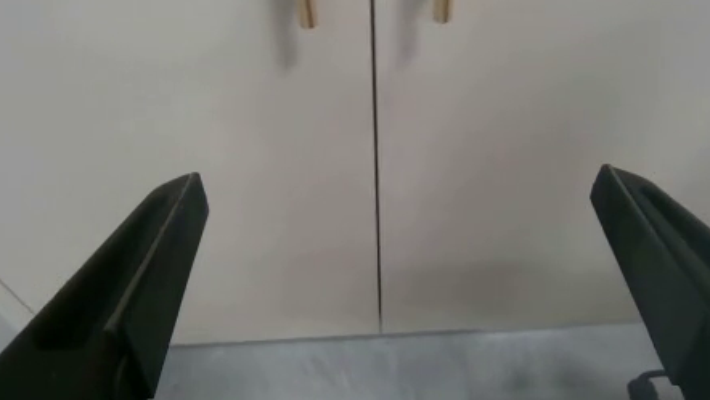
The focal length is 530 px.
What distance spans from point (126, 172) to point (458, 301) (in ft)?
1.366

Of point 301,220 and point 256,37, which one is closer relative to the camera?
point 256,37

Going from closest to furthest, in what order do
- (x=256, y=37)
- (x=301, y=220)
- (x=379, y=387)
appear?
(x=256, y=37), (x=301, y=220), (x=379, y=387)

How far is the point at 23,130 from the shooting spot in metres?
0.415

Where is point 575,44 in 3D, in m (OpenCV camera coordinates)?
(0.159, -0.112, 0.374)

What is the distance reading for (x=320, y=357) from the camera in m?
0.846

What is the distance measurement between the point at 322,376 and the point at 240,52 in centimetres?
59.5

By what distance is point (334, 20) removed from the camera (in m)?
0.352

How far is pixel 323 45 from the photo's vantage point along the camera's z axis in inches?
14.47

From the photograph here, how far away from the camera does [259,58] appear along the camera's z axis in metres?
0.374

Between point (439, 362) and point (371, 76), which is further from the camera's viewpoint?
point (439, 362)

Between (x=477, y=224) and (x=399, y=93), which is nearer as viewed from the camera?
(x=399, y=93)

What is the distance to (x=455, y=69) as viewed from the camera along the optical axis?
0.387 metres

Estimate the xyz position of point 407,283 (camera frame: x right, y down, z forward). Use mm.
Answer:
(63, 99, 624)

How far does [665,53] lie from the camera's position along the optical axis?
384 millimetres

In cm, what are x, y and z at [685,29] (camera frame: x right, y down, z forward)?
(23.5, -12.1, 36.8)

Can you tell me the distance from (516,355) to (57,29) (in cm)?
74.3

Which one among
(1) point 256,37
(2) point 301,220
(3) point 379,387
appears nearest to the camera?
(1) point 256,37

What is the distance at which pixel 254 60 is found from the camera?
14.73 inches

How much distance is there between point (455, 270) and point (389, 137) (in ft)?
0.764

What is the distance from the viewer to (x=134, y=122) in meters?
0.414

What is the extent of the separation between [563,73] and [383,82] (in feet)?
0.444

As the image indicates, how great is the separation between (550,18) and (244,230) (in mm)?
334
